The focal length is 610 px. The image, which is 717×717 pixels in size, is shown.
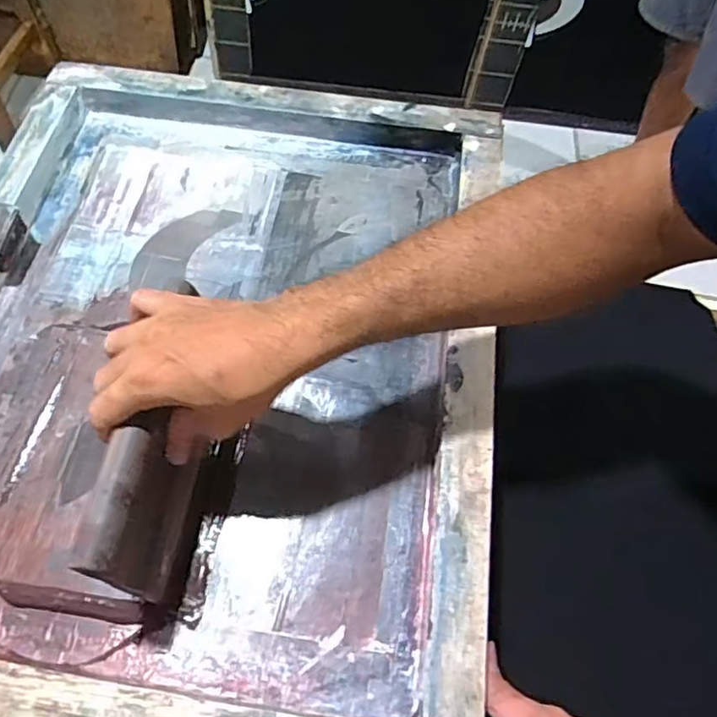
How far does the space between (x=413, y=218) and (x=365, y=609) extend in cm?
34.8

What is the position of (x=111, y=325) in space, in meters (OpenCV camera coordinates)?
(-0.216, -0.030, 0.522)

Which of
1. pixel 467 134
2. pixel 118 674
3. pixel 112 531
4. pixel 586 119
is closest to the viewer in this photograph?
pixel 112 531

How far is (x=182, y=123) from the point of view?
62.2 cm

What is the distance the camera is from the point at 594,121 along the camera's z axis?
173.3 centimetres

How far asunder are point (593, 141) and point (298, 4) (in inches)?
36.12

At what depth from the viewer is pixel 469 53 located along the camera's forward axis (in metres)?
1.68

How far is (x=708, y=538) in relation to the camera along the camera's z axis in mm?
529

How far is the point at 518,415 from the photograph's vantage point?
0.54 meters

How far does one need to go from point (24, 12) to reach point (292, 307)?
1574 millimetres

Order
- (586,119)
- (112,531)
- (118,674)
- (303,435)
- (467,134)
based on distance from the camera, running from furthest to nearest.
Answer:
(586,119) > (467,134) > (303,435) > (118,674) > (112,531)

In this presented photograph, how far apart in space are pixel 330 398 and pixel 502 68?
56.37 inches

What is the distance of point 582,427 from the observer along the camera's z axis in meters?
0.55

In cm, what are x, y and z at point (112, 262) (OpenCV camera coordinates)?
(-22.8, -9.0, 55.0)

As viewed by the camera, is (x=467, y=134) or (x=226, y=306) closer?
(x=226, y=306)

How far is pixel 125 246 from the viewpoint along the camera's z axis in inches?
21.95

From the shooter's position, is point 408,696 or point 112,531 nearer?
point 112,531

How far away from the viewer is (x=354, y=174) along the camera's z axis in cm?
61.1

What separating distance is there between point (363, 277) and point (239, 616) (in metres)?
0.25

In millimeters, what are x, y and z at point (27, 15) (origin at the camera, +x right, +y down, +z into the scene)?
(-838, -868, 1444)

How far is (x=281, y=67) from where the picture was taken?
168.1 centimetres

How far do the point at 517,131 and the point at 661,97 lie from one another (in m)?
0.46

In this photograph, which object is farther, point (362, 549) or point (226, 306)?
point (362, 549)
